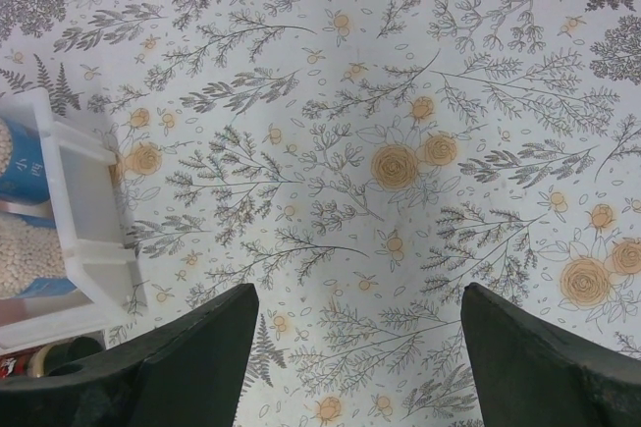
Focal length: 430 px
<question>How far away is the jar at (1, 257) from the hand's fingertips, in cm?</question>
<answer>About 23.9 cm straight-line.</answer>
